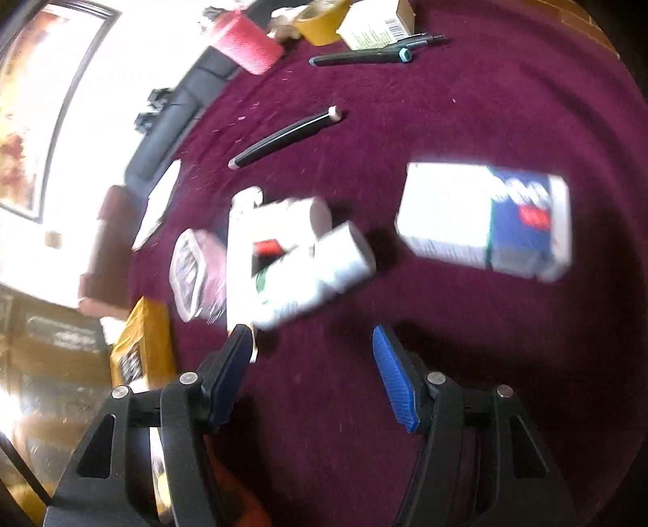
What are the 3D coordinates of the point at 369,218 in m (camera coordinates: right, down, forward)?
(0.033, -0.029, 0.146)

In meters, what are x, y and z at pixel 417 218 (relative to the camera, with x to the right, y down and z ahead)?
(0.041, -0.019, 0.091)

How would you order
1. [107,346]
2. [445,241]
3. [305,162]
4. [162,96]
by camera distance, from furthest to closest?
1. [107,346]
2. [162,96]
3. [305,162]
4. [445,241]

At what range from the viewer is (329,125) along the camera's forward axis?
0.619 feet

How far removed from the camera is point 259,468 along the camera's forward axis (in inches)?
5.70

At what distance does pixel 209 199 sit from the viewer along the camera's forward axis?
297 mm

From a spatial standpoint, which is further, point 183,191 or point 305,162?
point 183,191

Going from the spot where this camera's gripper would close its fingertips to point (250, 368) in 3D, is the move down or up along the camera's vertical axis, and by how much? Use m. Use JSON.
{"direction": "down", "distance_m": 0.042}

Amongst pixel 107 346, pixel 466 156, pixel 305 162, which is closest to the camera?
pixel 466 156

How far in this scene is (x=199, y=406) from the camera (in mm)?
65

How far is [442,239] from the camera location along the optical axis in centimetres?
8.4

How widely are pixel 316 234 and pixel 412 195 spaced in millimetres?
60

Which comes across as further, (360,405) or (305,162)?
(305,162)

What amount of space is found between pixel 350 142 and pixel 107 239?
1.63 m

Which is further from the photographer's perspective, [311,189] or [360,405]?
[311,189]

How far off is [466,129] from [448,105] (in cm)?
2.7

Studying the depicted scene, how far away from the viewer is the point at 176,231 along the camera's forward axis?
0.35 meters

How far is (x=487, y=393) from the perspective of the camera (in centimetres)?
6.4

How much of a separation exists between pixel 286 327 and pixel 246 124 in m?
0.29

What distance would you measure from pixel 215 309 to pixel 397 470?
0.19m

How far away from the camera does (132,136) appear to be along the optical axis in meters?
1.18

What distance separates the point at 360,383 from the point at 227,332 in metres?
0.13

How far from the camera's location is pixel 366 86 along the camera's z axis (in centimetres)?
17.8

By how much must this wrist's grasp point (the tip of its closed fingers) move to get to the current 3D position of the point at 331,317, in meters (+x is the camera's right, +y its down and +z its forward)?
(0.010, -0.007, 0.015)

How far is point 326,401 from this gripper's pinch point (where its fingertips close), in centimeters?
4.3

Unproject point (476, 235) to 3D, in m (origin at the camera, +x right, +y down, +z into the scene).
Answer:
(0.058, -0.011, 0.075)

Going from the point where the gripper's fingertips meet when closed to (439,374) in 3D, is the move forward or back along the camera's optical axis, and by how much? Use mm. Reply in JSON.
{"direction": "back", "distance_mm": 56}
